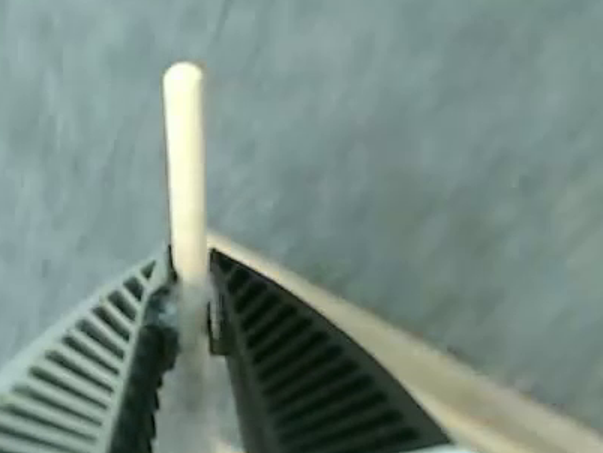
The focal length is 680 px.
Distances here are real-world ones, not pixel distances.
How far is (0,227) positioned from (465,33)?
0.158 meters

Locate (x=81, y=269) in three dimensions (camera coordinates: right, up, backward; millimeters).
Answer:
(-67, -13, -205)

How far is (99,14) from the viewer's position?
20.2cm

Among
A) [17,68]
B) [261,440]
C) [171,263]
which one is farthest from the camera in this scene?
[17,68]

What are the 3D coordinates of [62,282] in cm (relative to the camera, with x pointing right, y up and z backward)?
(-7.3, -1.7, -20.4)

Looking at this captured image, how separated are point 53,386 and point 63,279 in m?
0.116

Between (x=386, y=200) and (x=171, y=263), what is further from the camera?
(x=386, y=200)

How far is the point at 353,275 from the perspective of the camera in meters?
0.220

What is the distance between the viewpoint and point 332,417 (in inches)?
3.63

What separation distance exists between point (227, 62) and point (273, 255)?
62mm

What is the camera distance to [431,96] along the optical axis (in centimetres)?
22.1

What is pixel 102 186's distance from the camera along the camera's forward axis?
0.205 meters

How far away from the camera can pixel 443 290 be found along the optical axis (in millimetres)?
226

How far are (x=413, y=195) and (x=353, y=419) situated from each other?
0.455 ft

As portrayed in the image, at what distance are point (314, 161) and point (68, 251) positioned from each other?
81mm

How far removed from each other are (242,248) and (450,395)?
83mm

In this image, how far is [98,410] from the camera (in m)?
0.092

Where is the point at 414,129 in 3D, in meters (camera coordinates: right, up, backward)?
(0.036, 0.031, -0.221)

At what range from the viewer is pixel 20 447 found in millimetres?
85

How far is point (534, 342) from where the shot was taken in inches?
9.18

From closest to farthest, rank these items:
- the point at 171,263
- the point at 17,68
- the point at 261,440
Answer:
the point at 261,440 → the point at 171,263 → the point at 17,68
